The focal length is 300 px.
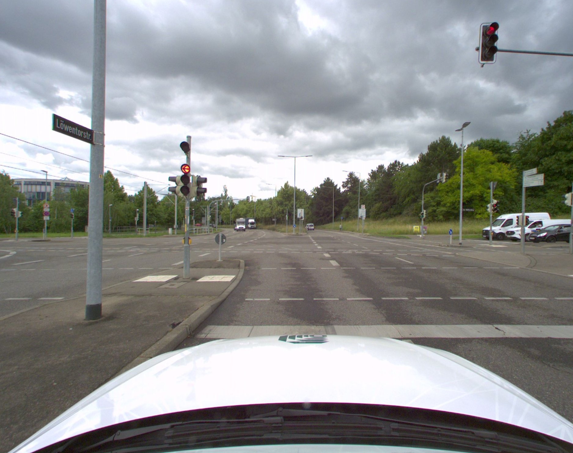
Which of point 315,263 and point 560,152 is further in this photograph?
point 560,152

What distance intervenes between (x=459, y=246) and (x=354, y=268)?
1305 cm

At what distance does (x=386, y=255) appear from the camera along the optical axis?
13811mm

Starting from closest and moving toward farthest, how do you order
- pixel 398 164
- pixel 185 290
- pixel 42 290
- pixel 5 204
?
pixel 185 290 < pixel 42 290 < pixel 5 204 < pixel 398 164

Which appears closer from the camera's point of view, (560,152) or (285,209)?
(560,152)

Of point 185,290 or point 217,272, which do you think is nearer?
point 185,290

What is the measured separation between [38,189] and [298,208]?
61.5 metres

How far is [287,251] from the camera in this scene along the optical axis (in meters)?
16.4

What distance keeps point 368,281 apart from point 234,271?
411cm

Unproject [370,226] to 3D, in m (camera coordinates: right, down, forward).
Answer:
(16.55, -0.02, 57.47)

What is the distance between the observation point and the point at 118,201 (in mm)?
53219

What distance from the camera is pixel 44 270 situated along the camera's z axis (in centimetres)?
1069

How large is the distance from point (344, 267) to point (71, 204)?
53407mm

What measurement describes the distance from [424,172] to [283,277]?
171 feet

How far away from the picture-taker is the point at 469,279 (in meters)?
7.71

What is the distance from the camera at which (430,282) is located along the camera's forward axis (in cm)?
744

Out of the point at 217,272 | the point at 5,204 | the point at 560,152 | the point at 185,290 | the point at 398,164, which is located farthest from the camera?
the point at 398,164

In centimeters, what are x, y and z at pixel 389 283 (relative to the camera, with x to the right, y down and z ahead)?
(262, 142, 743)

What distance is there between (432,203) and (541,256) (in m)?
37.8

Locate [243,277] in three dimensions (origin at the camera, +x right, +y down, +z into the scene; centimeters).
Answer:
(-122, 145, 864)

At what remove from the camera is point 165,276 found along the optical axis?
8.71 metres

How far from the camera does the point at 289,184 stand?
63.6m

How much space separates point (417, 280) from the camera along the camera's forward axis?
7673 millimetres
